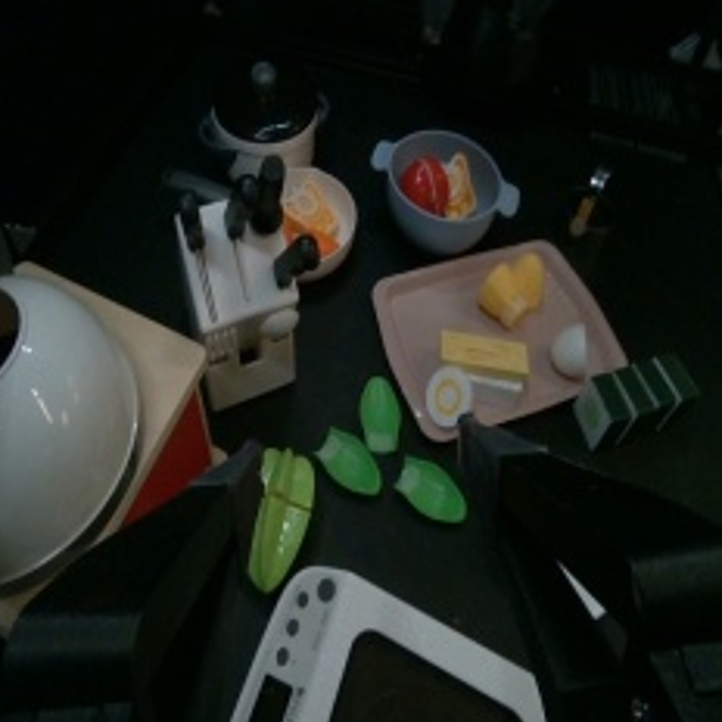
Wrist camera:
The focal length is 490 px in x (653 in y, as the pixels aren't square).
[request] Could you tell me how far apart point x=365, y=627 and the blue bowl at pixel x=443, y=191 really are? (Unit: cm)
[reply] About 37.3 cm.
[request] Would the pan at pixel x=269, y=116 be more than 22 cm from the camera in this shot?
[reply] Yep.
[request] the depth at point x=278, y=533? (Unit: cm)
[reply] About 32.5 cm.
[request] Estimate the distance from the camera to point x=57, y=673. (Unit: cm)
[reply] About 6.7 cm.
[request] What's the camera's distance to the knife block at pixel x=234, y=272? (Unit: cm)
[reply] About 32.6 cm.
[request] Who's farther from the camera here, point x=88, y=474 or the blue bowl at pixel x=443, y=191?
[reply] The blue bowl at pixel x=443, y=191.
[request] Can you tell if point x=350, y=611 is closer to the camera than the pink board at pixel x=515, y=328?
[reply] Yep.
